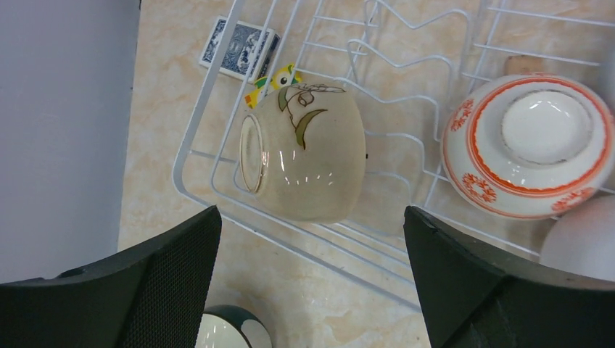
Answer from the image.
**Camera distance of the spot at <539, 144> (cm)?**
18.8 centimetres

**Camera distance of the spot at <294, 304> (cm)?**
32.6 centimetres

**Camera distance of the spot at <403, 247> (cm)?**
29.4 centimetres

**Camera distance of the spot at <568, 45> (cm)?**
26.2 centimetres

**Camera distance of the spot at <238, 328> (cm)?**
27.9 centimetres

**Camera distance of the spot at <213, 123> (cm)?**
39.2 centimetres

